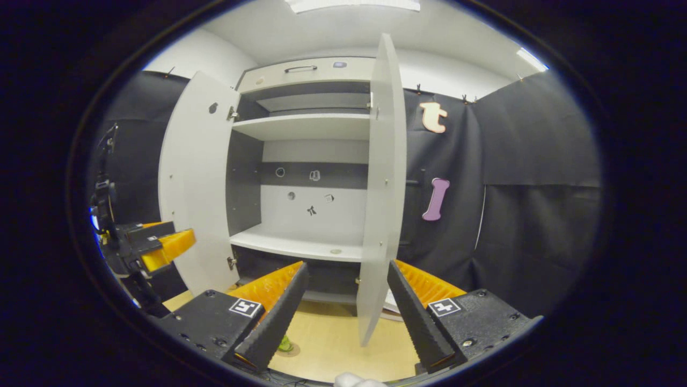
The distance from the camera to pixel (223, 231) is 0.482m.
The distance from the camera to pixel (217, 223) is 0.449m.
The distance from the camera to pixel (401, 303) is 0.097m.
